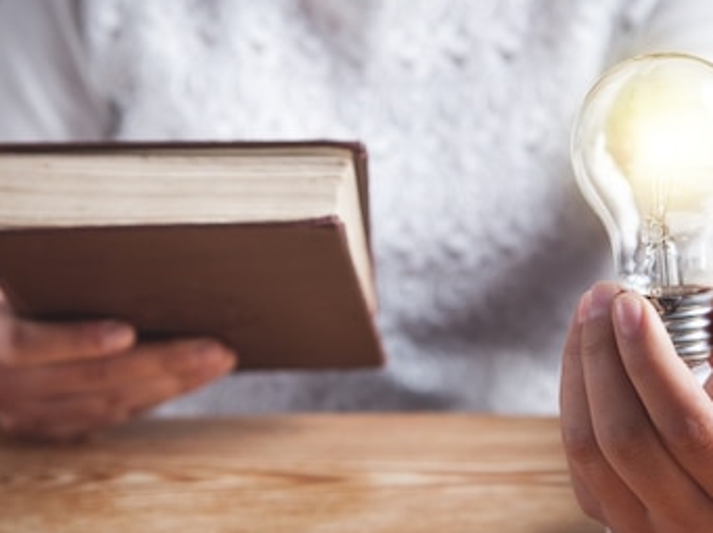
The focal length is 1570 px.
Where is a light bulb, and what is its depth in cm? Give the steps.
Location: (668, 180)
Edge pixels: (657, 55), (686, 362)
Apparent size = √((686 - 657)² + (362 - 55)²) = 308 px
Real size ≈ 9.9 cm
Depth = focal length · real size / apparent size = 1570 · 9.9 / 308 = 50.5 cm
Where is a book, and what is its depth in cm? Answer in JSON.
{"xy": [185, 241], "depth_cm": 58.9}
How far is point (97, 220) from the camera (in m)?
0.581
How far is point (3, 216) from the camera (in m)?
0.585
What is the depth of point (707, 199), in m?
0.505
